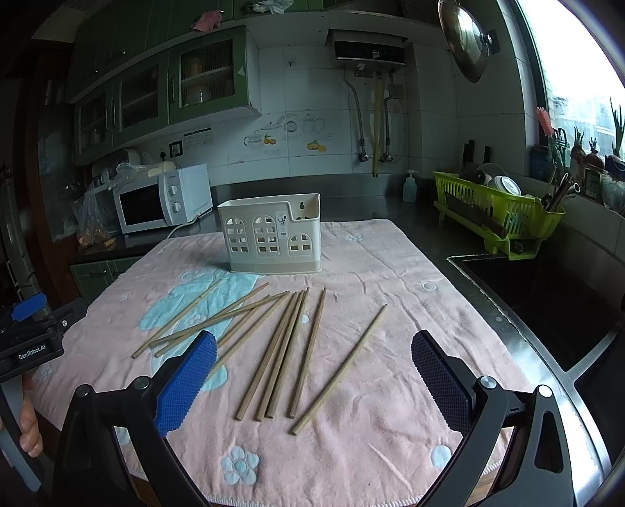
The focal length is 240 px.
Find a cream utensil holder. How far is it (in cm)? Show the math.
Location: (272, 238)
Opposite edges: (224, 239), (321, 232)
Size in the image = √((321 − 224)² + (239 − 232)²) = 97 px
Actual size ≈ 19.2 cm
Depth = focal length × actual size / size in the image = 240 × 19.2 / 97 = 47.5 cm
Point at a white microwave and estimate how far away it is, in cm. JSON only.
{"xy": [164, 199], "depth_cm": 85.8}
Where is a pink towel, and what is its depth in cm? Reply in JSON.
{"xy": [370, 390], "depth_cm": 22.9}
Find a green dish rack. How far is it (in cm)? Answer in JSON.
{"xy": [499, 211], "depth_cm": 47.5}
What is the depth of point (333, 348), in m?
0.29
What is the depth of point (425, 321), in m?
0.32
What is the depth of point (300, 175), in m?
1.21
